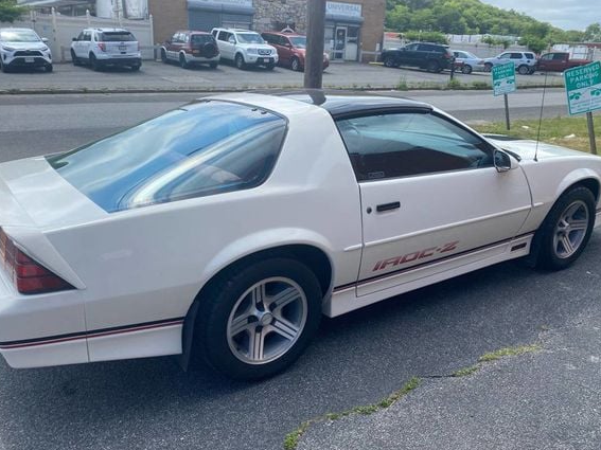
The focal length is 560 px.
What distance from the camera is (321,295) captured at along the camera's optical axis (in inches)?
123

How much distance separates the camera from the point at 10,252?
8.12 feet

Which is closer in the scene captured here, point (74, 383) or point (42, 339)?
point (42, 339)

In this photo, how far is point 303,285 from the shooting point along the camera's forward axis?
3.00 metres

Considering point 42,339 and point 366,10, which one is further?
point 366,10

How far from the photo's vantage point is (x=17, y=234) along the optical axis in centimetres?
240

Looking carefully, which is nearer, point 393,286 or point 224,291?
point 224,291

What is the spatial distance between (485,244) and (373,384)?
153cm

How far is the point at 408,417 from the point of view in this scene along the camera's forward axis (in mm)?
2715

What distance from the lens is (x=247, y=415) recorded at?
8.90 feet

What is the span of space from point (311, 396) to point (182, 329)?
0.75 meters

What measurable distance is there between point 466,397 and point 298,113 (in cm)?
179

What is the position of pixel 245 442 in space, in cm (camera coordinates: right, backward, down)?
(-25, -253, 99)

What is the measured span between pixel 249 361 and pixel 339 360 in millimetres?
573

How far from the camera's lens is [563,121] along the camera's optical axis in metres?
14.3

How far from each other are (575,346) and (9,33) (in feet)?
78.9

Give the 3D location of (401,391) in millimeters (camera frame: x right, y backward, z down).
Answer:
(527, -2921, 872)

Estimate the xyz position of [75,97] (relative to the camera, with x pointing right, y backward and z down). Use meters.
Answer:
(-6.28, -15.72, -3.55)

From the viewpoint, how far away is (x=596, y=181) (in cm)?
460

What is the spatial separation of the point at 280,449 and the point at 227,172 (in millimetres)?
1372

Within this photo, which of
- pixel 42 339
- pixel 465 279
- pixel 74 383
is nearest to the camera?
pixel 42 339

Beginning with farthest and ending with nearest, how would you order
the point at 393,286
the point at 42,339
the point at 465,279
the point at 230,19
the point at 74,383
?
the point at 230,19 → the point at 465,279 → the point at 393,286 → the point at 74,383 → the point at 42,339

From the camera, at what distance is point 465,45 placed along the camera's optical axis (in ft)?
156
